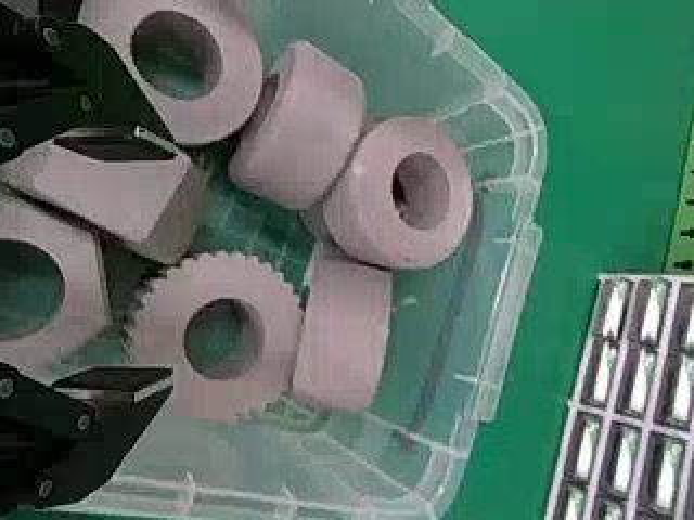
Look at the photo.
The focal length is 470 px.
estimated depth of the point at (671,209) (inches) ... 25.7
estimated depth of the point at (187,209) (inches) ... 10.2
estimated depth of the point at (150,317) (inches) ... 10.3
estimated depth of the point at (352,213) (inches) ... 10.9
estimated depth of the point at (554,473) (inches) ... 20.5
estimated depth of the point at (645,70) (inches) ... 24.4
